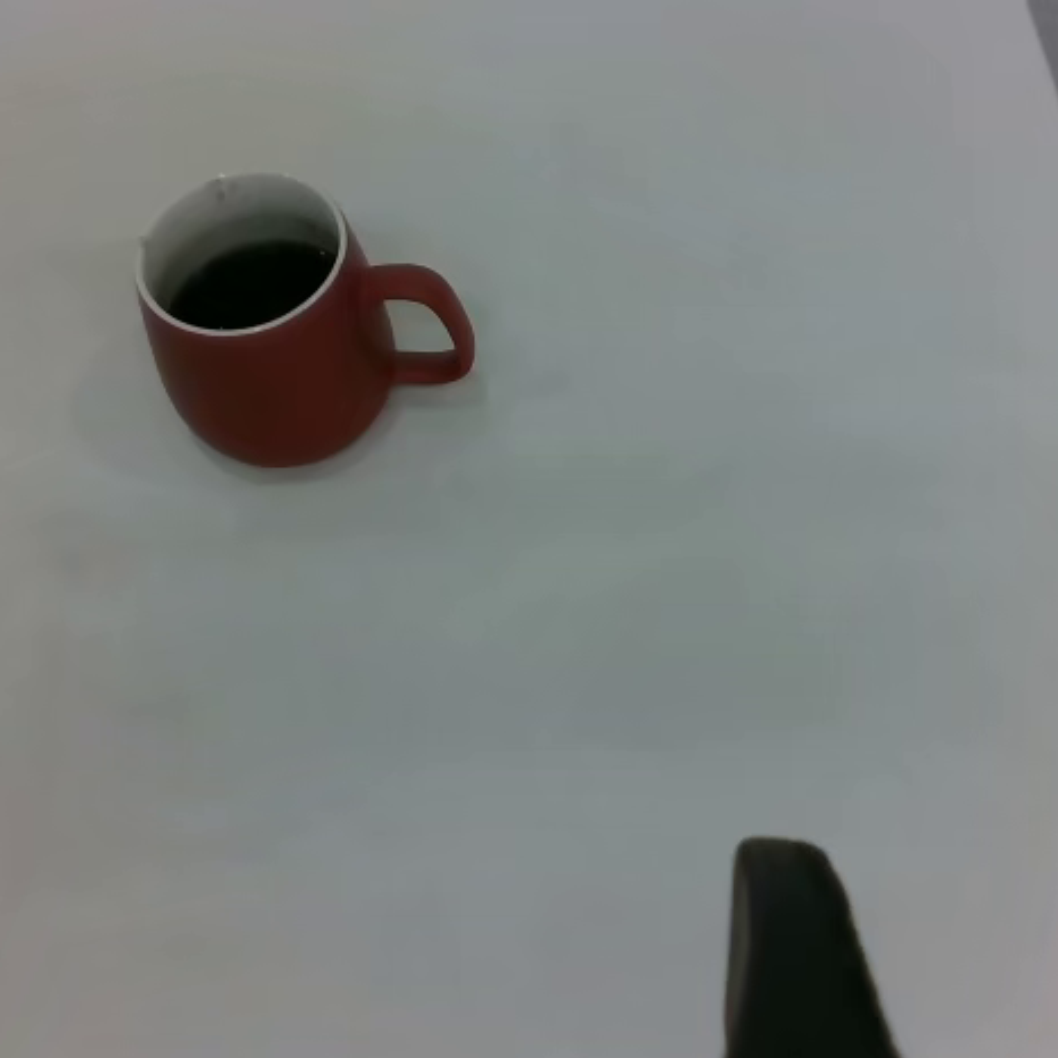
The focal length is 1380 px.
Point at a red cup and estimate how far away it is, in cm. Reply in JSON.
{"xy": [284, 391], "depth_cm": 52.9}
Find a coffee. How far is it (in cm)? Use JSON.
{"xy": [250, 284], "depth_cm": 58.1}
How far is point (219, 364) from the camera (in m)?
0.517
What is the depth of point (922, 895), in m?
0.467
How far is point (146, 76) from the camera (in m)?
0.680
